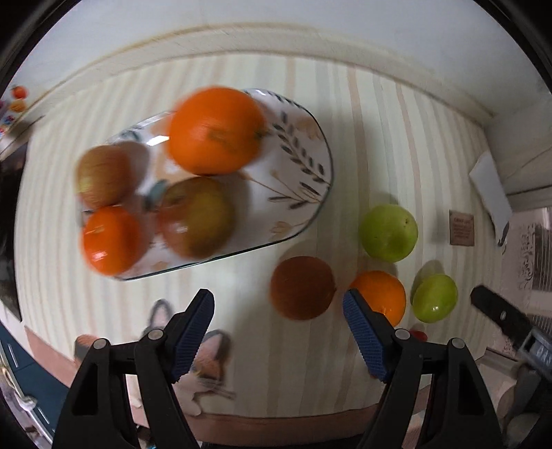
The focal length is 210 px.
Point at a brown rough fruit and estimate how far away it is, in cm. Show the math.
Pixel: (302, 283)
Endpoints: (270, 288), (335, 288)
Apparent size = 335 - 270 = 65 px
Real size ≈ 5.2 cm
Depth = focal length · real size / apparent size = 210 · 5.2 / 65 = 16.8 cm
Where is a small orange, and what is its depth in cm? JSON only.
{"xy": [382, 290], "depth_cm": 16.4}
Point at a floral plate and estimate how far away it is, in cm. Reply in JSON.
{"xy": [278, 193], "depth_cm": 19.7}
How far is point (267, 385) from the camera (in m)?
0.193
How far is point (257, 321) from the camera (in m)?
0.197
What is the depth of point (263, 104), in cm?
18.8
